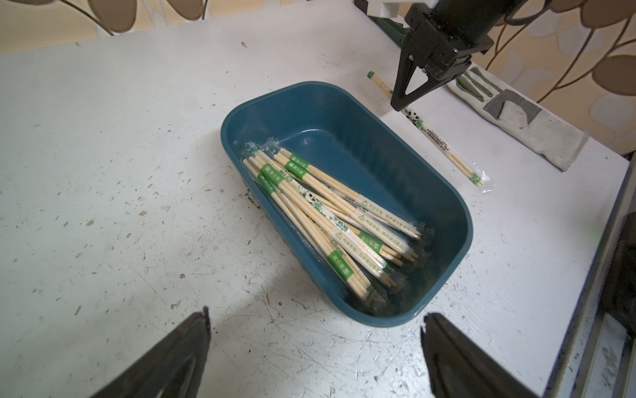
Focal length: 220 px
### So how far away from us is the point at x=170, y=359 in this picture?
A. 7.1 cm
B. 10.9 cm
A

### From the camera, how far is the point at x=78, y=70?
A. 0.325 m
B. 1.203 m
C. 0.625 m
A

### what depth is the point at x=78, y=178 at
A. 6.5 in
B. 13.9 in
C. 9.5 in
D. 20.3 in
C

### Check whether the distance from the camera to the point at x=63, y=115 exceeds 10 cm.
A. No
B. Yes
B

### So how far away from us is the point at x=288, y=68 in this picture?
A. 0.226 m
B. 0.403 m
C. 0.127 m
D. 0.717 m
B

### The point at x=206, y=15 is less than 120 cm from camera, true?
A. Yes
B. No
A

